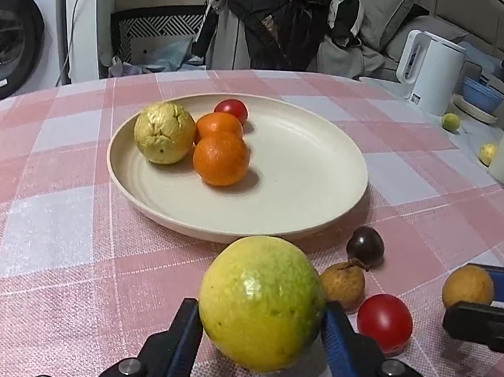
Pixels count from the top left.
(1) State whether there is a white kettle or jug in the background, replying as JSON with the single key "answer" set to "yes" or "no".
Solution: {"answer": "yes"}
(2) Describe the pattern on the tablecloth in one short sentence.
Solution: The tablecloth has a pink and white checked pattern.
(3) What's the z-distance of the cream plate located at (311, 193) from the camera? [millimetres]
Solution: about 231 millimeters
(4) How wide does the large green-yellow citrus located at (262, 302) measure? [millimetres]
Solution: about 46 millimeters
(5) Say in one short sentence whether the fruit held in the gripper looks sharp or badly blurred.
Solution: The fruit held in the gripper looks reasonably sharp, not badly blurred.
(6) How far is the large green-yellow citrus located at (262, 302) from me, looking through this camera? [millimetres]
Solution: about 99 millimeters
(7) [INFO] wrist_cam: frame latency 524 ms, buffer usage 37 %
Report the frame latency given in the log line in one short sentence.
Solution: The frame latency is 524 ms.
